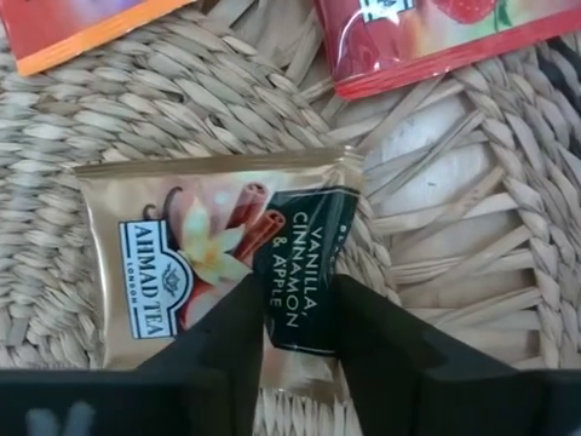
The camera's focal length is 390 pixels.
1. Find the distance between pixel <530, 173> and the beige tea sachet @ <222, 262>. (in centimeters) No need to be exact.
I'd say 8 cm.
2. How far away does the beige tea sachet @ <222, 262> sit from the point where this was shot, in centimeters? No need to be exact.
Roughly 10 cm from the viewpoint.
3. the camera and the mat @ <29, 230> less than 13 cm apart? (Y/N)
Y
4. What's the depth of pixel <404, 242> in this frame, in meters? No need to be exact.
0.10 m, roughly.
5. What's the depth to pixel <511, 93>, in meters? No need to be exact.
The depth is 0.10 m.
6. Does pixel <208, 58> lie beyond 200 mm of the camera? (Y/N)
N
